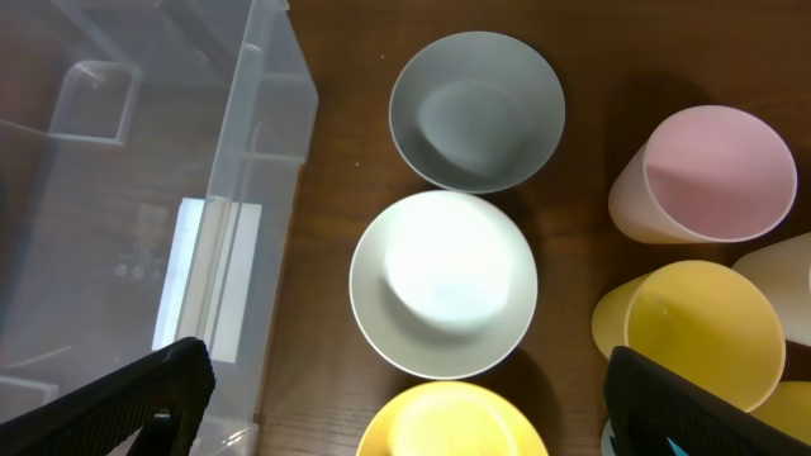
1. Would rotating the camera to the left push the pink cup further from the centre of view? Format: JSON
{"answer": "yes"}
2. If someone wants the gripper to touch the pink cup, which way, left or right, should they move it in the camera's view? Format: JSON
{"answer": "right"}
